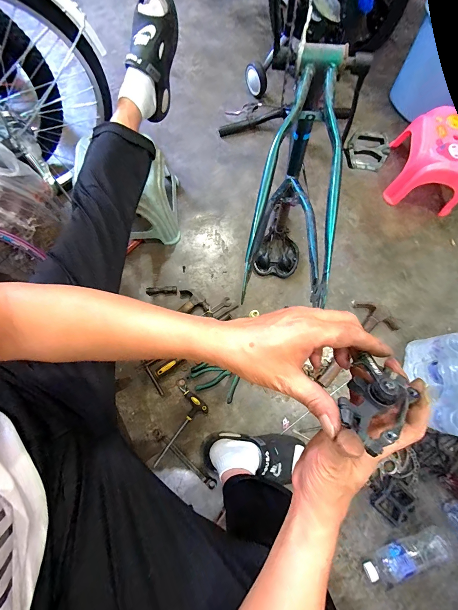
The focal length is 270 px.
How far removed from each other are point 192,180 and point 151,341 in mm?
868

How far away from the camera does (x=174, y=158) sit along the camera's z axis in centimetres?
99.1

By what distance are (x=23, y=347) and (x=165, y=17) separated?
0.81 metres

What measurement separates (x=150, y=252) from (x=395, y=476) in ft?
3.15

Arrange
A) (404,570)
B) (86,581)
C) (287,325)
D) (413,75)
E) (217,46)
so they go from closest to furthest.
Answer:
(287,325) → (86,581) → (404,570) → (413,75) → (217,46)

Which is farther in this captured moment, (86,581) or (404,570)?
(404,570)

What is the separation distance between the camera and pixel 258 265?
2.804 ft

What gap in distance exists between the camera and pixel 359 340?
0.24 metres

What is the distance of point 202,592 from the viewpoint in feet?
0.98

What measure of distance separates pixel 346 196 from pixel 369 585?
1.15 meters

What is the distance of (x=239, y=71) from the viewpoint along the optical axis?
3.692ft

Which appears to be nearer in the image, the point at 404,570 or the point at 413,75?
the point at 404,570

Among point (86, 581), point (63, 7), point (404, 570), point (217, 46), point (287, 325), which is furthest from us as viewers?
point (217, 46)

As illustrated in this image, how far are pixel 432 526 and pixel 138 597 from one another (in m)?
0.78

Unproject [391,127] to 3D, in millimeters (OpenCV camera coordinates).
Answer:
(657, -718, 1076)

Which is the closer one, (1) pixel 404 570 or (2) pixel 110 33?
(1) pixel 404 570

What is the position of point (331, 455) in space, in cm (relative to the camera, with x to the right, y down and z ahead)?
(8.9, 13.0, 23.0)

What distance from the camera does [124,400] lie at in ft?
2.49

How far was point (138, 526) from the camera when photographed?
34.7 centimetres

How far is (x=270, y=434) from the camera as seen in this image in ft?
2.45

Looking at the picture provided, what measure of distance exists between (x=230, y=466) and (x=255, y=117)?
1162 mm

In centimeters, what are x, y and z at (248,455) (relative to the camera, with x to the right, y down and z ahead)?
(4.6, 35.5, 62.8)

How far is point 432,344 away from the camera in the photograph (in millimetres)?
704
